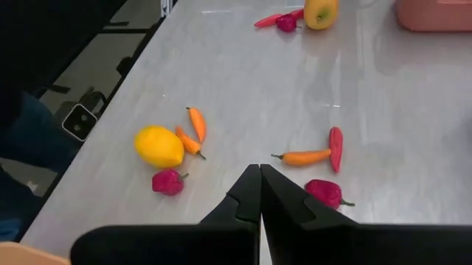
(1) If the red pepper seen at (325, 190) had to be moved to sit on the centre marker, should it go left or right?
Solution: left
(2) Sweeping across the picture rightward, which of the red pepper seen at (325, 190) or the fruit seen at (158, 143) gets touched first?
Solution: the fruit
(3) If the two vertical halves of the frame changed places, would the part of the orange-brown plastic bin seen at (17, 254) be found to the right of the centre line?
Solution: yes
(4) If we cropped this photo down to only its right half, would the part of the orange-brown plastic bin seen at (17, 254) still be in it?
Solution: no
